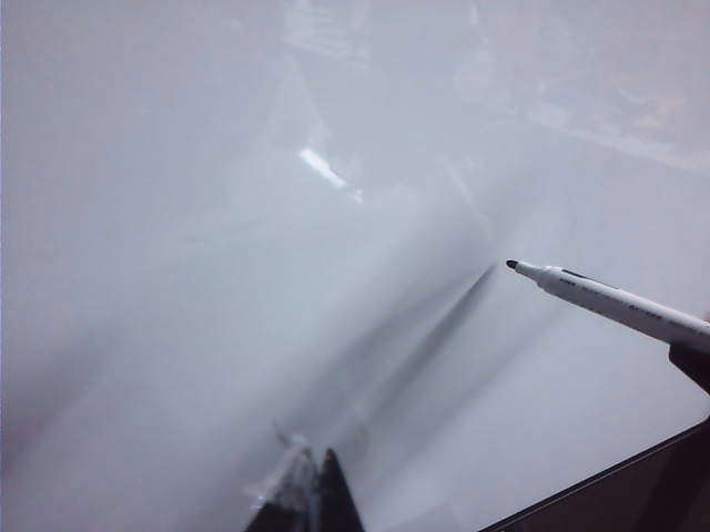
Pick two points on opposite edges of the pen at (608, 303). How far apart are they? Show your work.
True size ≈ 1.4 cm
Endpoints: (604, 316), (614, 288)
Apparent size = √((614 − 604)² + (316 − 288)²) = 30 px
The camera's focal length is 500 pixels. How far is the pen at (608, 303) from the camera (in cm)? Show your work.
Distance from the camera = focal length × true size ÷ apparent size = 500 × 1.4 ÷ 30 = 23.3 cm
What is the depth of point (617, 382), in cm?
42.3
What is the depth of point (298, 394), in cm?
28.8
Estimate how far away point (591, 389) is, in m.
0.41
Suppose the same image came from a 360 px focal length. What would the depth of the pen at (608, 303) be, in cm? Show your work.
Distance from the camera = focal length × true size ÷ apparent size = 360 × 1.4 ÷ 30 = 16.8 cm
